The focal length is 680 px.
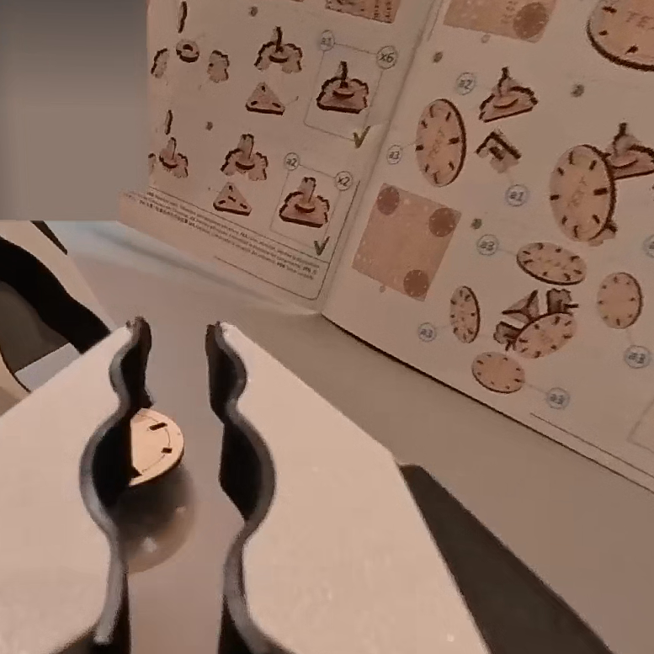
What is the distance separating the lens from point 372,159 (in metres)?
0.299

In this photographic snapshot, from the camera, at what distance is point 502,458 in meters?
0.260

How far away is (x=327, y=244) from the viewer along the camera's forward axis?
31.1cm

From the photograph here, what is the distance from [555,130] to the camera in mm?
264

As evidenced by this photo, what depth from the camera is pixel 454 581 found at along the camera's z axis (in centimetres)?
7.9

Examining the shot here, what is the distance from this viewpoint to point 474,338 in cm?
28.3

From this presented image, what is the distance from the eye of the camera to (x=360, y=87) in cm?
29.4

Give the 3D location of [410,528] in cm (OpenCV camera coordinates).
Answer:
(0.9, 2.5, 8.6)

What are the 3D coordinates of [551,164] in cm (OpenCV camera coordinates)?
(7.3, -5.4, 26.5)

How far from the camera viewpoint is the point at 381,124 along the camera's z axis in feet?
0.965

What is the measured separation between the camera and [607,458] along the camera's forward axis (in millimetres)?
262
